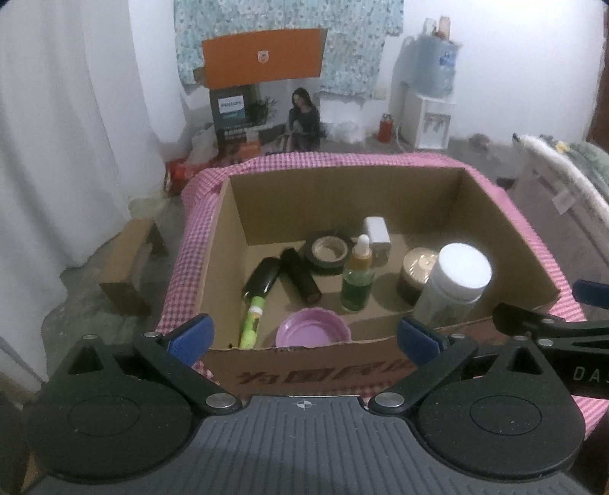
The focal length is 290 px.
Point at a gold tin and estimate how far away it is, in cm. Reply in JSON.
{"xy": [416, 268], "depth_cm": 28.9}
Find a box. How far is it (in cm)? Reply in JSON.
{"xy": [380, 373], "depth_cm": 21.7}
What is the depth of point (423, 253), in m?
0.302
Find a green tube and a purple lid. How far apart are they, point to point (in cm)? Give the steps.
Green tube: pixel (251, 321), depth ≈ 27.9 cm
Purple lid: pixel (311, 332), depth ≈ 27.6 cm
Offset in the image plane ≈ 6.1 cm
Depth offset = 27.9 - 27.6 = 0.3 cm
Distance = √(offset in the image plane² + depth offset²) = √(6.1² + 0.3²) = 6.1 cm
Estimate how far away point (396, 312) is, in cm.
30.1
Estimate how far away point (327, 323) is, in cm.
27.6
